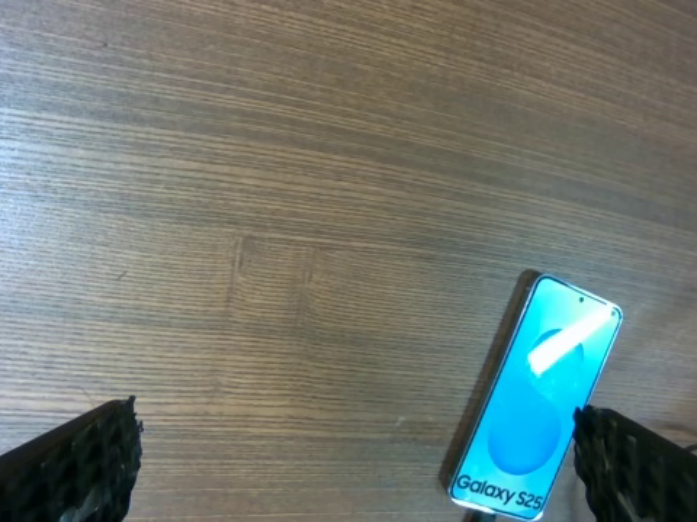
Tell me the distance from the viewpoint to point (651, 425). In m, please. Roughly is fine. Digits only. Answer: 0.32
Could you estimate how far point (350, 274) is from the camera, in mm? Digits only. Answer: 255
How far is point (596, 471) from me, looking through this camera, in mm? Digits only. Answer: 90
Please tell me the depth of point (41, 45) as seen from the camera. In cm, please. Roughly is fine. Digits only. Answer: 21
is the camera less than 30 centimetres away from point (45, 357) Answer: yep
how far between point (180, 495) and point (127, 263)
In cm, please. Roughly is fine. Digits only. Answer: 12
